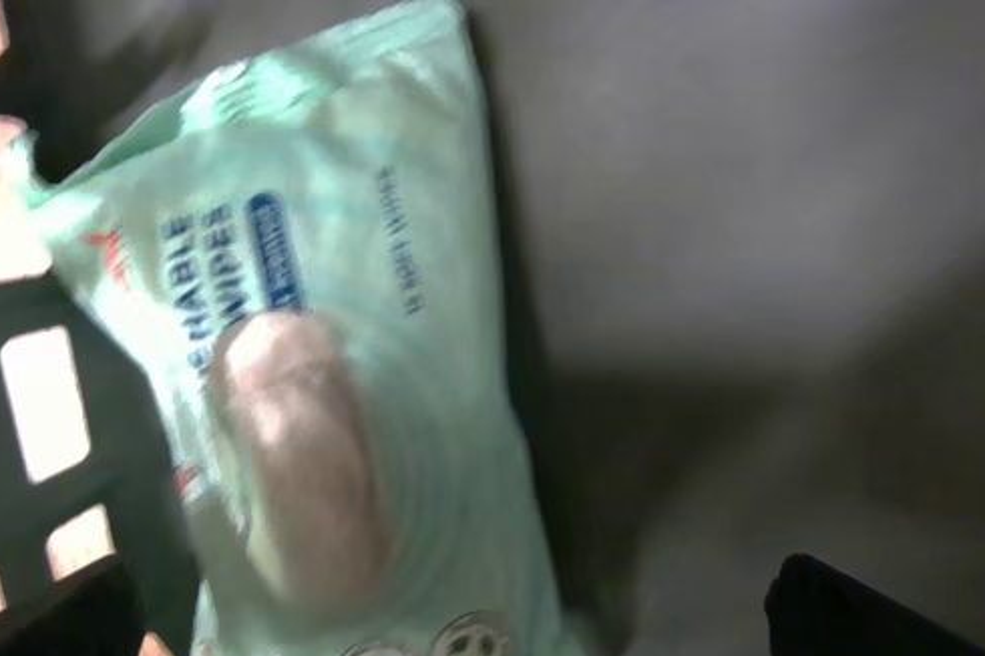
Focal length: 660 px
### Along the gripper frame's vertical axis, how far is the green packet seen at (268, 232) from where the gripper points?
4.8 cm up

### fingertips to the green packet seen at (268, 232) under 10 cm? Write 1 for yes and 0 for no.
1

